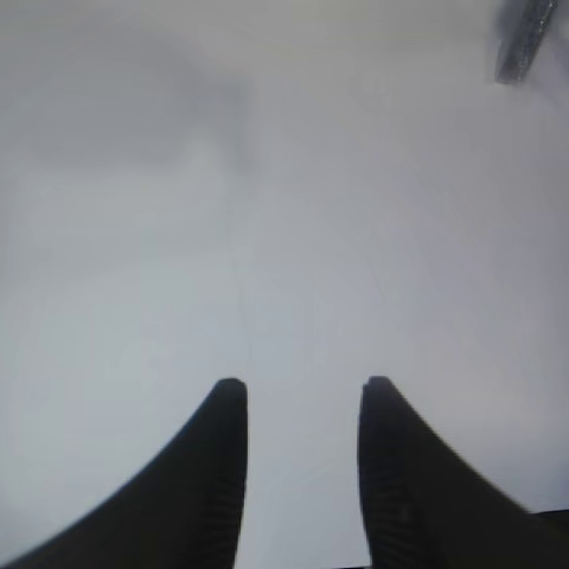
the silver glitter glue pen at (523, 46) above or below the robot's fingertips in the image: Above
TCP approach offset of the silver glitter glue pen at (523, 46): 234 millimetres
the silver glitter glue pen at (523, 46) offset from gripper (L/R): Right by 118 millimetres
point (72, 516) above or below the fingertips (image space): Below
